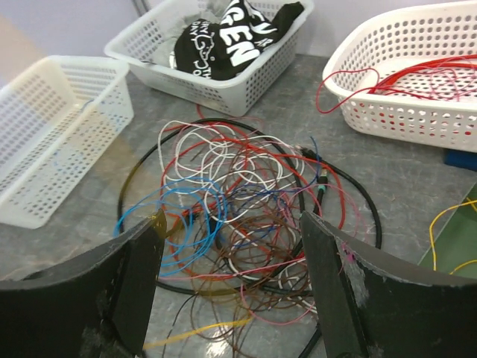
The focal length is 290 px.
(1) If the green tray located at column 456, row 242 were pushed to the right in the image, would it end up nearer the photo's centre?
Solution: no
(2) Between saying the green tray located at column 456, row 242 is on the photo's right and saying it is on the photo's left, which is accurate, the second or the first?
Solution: the first
